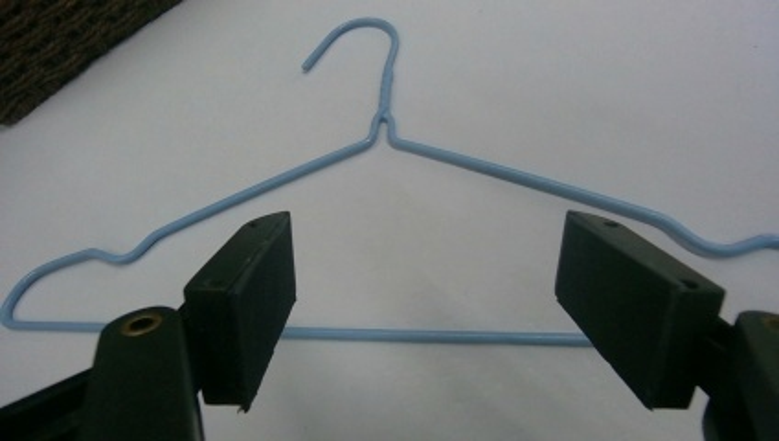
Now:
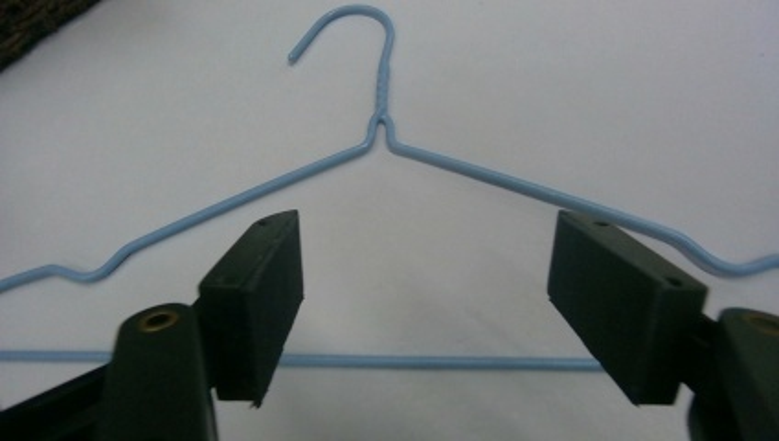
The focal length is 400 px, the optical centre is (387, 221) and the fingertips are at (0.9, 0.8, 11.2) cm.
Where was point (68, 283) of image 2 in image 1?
[104, 265]
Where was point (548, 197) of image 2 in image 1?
[540, 185]
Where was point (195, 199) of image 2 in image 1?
[215, 192]
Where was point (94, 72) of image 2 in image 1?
[136, 85]
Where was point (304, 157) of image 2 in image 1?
[312, 153]
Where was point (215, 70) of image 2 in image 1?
[239, 80]
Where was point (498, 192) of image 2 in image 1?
[492, 181]
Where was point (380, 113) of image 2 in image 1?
[383, 112]
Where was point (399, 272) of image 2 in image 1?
[395, 255]
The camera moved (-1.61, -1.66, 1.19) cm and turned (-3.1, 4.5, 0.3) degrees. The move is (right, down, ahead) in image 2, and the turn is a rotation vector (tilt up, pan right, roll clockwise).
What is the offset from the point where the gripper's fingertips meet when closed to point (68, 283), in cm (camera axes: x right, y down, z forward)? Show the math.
In image 1: (104, 265)
Lens distortion: small
Corrected for the turn = (104, 265) rotated by (3.1, -4.5, -0.3) degrees = (56, 247)
Shift in y = 247 - 283 = -36 px
Pixels from centre = 247 - 221 = 26 px
Depth = (focal length × move down - pixels from centre × move ahead) / shift = (400 × (-1.66) - 26 × 1.19) / (-36) = (-664 - 30.94) / (-36) = -694.94 / (-36) = 19.3 cm
Right of the camera ≈ -15.6 cm
Down from the camera ≈ 3.0 cm
From the fingertips = (right, down, depth) - fingertips = (-15.6, 3.0, 19.3) - (0.9, 0.8, 11.2) = (-16.5, 2.2, 8.1) cm
Would closing now pinch that exact spot? no
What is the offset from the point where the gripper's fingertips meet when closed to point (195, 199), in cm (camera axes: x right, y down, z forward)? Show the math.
In image 1: (215, 192)
Lens distortion: small
Corrected for the turn = (215, 192) rotated by (3.1, -4.5, -0.3) degrees = (175, 170)
Shift in y = 170 - 199 = -29 px
Pixels from centre = 170 - 221 = -51 px
Depth = (focal length × move down - pixels from centre × move ahead) / shift = (400 × (-1.66) - (-51) × 1.19) / (-29) = (-664 - (-60.69)) / (-29) = -603.31 / (-29) = 20.8 cm
Right of the camera = (x - centre x) × depth / focal length = (195 - 387) × 20.8 / 400 = -10.0 cm
Down from the camera = (y - centre y) × depth / focal length = (199 - 221) × 20.8 / 400 = -1.1 cm
From the fingertips = (right, down, depth) - fingertips = (-10.0, -1.1, 20.8) - (0.9, 0.8, 11.2) = (-10.9, -1.9, 9.6) cm
Would closing now pinch that exact spot? no
